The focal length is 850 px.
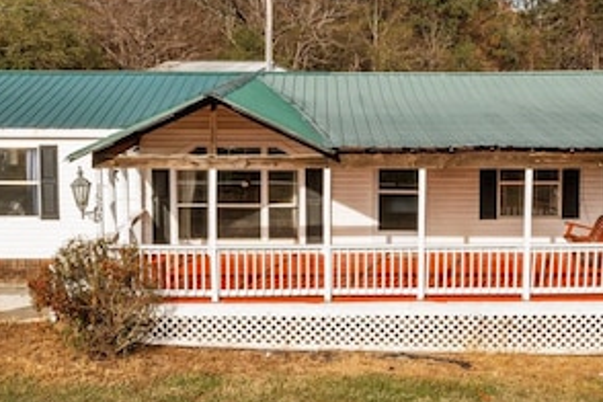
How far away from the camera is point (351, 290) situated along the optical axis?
1189 centimetres

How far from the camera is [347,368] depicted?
1110 cm

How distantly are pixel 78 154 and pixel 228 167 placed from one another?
2.03 metres

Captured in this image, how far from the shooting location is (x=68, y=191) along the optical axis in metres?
15.0

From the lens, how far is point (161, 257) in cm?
1237

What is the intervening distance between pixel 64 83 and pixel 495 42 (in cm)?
3621

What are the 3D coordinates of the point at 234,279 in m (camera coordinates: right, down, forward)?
(-0.92, 1.09, 12.11)

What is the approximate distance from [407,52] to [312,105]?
26.9 m

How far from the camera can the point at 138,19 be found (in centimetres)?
3456

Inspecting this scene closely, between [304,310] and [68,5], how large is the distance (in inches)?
883

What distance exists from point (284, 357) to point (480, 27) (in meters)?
40.1

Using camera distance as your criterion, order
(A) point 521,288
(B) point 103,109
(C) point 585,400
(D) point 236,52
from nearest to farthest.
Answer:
(C) point 585,400 → (A) point 521,288 → (B) point 103,109 → (D) point 236,52

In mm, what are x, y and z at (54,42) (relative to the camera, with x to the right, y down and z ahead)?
(-8132, -5262, 28392)

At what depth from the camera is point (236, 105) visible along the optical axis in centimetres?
1129

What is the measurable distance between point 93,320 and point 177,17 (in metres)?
27.0

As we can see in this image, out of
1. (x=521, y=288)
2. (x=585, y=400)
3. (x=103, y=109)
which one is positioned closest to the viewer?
(x=585, y=400)

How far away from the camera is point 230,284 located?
1229cm

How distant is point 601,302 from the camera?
11.5 metres

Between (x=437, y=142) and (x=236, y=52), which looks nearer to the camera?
(x=437, y=142)

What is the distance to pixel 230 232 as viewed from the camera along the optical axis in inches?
563

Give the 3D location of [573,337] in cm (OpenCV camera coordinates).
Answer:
(373, 187, 1168)

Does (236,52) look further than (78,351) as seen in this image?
Yes
